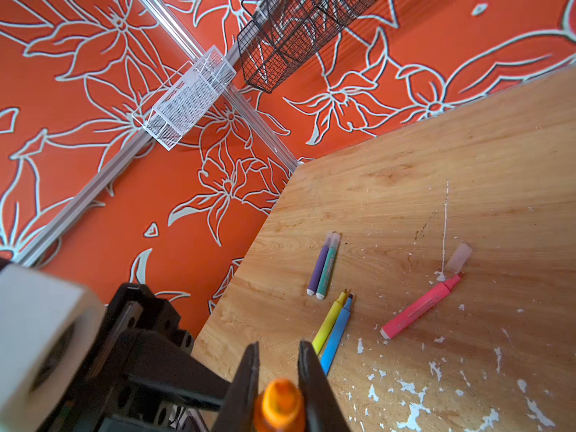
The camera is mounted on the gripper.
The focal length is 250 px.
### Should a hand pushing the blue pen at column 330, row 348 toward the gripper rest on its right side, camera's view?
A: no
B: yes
B: yes

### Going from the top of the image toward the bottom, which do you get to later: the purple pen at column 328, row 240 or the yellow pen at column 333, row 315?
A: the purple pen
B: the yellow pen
B: the yellow pen

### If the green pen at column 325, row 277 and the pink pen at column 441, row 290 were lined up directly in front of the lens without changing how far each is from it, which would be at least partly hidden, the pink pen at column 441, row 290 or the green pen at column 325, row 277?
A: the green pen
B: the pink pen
A: the green pen

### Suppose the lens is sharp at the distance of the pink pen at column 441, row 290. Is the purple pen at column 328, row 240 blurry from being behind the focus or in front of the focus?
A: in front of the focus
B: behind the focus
B: behind the focus

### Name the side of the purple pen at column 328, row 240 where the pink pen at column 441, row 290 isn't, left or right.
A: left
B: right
A: left

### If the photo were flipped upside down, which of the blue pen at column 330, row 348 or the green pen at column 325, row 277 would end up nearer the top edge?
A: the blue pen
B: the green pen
A: the blue pen

